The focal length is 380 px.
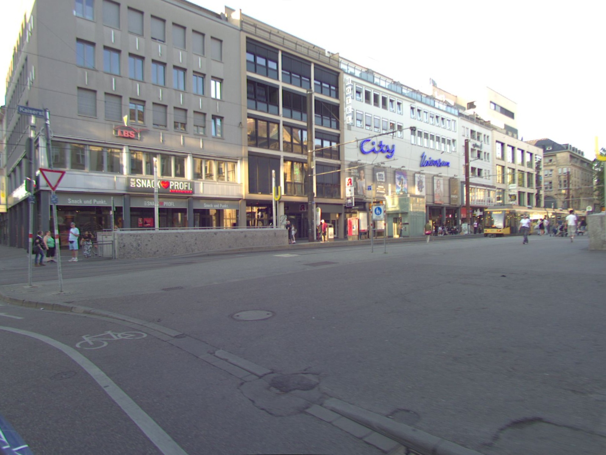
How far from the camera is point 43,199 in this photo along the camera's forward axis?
23.3 m

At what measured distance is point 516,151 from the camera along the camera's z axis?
79.5m

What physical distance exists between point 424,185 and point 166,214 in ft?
119

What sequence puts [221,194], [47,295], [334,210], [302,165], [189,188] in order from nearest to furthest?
[47,295]
[189,188]
[221,194]
[302,165]
[334,210]

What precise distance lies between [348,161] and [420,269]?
3354 cm

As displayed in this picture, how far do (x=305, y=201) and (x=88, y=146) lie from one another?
20.0 m

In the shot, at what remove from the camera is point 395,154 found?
49965 mm

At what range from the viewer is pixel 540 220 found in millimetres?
39012

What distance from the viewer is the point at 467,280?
29.1ft

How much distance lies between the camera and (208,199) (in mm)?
31354

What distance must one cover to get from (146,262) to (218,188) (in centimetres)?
1461

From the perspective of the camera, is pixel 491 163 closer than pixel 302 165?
No

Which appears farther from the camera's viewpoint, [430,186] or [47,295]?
[430,186]

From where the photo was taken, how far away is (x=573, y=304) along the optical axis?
6151 millimetres

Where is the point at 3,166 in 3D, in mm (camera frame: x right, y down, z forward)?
(-35062, -6932, 42962)

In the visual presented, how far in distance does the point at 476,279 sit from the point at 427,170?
49503 millimetres

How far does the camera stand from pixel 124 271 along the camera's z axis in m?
14.1

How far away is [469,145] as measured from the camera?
2570 inches

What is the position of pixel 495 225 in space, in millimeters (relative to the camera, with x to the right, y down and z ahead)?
(19677, -262, 39512)

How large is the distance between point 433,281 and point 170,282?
6684 millimetres

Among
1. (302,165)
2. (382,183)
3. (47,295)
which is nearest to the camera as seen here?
(47,295)

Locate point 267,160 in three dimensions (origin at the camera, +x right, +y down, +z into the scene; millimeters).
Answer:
(-3354, -6134, 35355)

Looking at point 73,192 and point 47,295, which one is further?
point 73,192
